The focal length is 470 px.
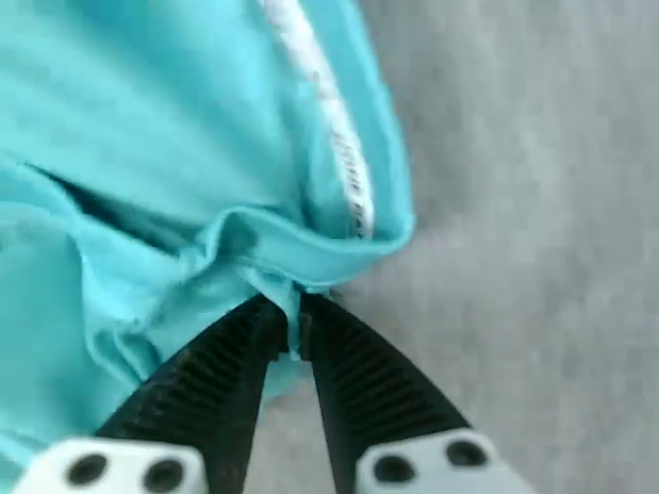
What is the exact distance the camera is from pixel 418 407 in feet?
0.290

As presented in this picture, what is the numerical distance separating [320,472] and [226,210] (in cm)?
10.5

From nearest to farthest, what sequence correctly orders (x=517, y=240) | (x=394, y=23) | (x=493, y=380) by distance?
(x=394, y=23), (x=517, y=240), (x=493, y=380)

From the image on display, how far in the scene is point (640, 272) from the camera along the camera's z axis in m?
0.108

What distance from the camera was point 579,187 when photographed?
0.098 m

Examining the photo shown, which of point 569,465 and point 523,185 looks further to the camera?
point 569,465

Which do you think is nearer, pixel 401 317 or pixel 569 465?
pixel 401 317

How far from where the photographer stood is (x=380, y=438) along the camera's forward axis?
0.271 ft

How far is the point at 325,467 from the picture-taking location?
16.0cm

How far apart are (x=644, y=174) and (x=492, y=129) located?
0.107 ft

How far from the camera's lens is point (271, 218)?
10.8cm

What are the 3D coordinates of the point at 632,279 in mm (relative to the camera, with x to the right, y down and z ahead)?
(72, 9, 109)

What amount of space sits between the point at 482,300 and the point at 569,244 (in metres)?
0.024

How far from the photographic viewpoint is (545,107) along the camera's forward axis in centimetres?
9.0

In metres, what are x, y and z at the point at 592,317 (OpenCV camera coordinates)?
(0.066, 0.019, 0.116)

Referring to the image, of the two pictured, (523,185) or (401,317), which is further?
(401,317)

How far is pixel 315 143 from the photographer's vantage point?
107mm

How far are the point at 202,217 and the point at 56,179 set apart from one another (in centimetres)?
3.4

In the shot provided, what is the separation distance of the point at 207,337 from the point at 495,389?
3.25 inches

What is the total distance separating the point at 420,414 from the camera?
0.285 ft

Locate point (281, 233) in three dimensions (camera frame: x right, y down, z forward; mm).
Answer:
(-10, -2, 110)

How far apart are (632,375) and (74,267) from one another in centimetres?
14.9

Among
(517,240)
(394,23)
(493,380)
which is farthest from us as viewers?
(493,380)
